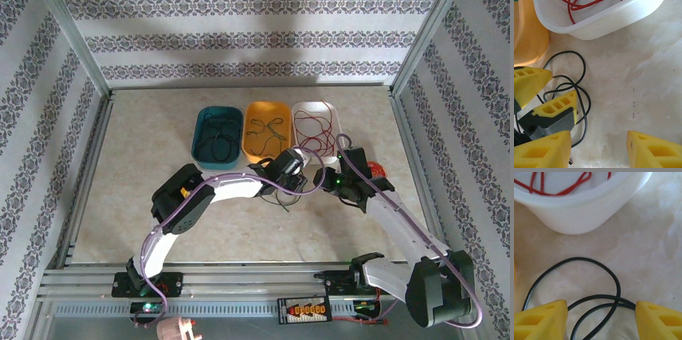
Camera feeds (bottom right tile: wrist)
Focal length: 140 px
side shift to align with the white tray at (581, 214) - 1.4 cm left
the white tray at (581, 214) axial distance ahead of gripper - 2.9 cm
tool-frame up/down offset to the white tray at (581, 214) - 5.7 cm up
